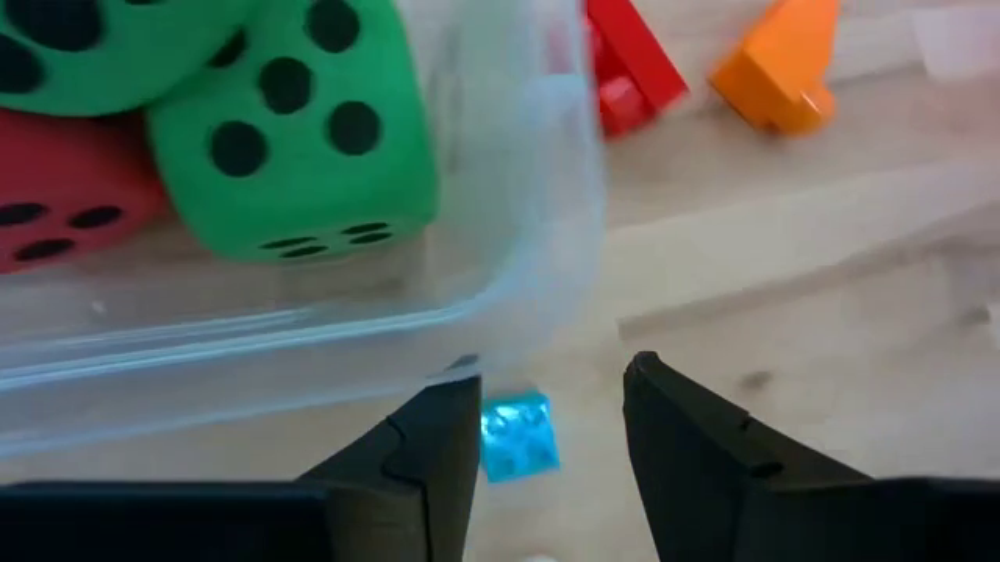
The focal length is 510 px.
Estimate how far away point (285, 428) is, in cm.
21.9
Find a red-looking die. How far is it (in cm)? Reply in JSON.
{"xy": [63, 203], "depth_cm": 14.1}
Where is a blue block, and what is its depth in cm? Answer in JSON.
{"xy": [517, 436], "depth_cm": 21.5}
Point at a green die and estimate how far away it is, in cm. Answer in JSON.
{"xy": [289, 149], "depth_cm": 13.7}
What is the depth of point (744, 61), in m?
0.238
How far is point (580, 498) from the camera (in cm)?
23.9
